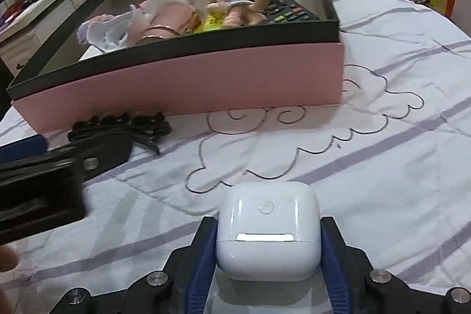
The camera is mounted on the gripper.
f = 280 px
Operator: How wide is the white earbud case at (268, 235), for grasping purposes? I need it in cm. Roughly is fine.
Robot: 4 centimeters
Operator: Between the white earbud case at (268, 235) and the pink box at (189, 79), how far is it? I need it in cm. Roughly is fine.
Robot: 11 centimeters
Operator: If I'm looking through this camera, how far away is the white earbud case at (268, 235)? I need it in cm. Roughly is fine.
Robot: 10 centimeters
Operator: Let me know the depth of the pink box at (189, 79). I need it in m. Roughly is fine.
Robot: 0.16 meters
